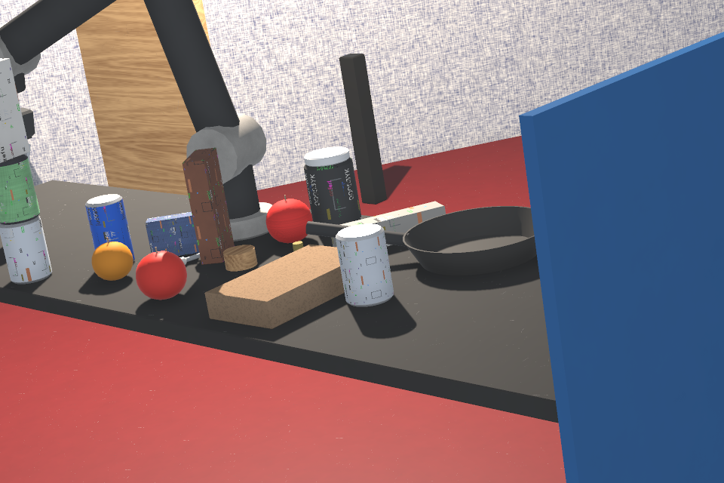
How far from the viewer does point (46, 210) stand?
10.757 ft

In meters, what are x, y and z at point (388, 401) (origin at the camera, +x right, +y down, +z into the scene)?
(0.061, 0.379, 3.719)

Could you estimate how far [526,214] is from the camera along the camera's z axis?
2.576 m

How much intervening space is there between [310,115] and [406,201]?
2.182ft

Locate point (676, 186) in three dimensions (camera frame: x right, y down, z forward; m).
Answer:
(0.401, -0.070, 2.008)

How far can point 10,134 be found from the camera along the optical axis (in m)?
2.727

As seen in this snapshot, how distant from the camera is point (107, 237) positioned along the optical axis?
2.695 meters

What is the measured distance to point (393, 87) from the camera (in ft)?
19.380

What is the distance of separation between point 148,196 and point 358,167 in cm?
222.4

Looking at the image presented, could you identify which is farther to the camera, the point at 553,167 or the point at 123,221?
the point at 123,221

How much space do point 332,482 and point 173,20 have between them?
1102 millimetres

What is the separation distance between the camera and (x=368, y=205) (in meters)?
5.434

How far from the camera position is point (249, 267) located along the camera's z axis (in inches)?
104.29

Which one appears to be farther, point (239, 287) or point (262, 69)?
point (262, 69)

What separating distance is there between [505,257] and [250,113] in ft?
11.438

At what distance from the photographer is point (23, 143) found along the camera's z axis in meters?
2.753

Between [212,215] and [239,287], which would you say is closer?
[239,287]

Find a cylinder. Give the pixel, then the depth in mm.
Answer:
[240,257], 2640 mm

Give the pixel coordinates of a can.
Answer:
(17, 192)
